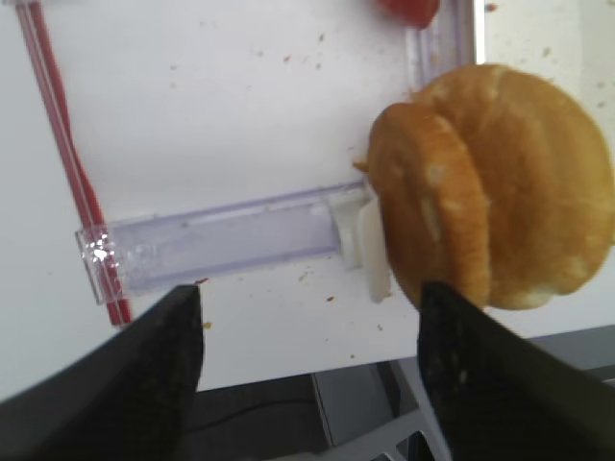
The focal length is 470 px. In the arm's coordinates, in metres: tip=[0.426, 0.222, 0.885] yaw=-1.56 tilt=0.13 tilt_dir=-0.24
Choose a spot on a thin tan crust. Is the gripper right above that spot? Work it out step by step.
Thin tan crust: at (424, 178)
Going straight down, the gripper lands at: (300, 208)
Offset right in the picture ≈ 0.037 m
Offset up in the picture ≈ 0.030 m
Picture right, in the arm's axes = (cos(yaw), sin(yaw)) = (cos(-1.56), sin(-1.56)) = (0.011, -1.000)
Picture up, in the arm's axes = (-sin(yaw), cos(yaw)) = (1.000, 0.011)
Move = offset right × picture right + offset up × picture up = 0.037 × (0.011, -1.000) + 0.030 × (1.000, 0.011) = (0.030, -0.037) m
Target = tip + move = (0.426, 0.222) + (0.030, -0.037) = (0.456, 0.185) m
Length of the move = √(0.030² + (-0.037)²) = 0.048 m
Lined up (within 0.02 m)? 0.048 ≥ 0.02, so no
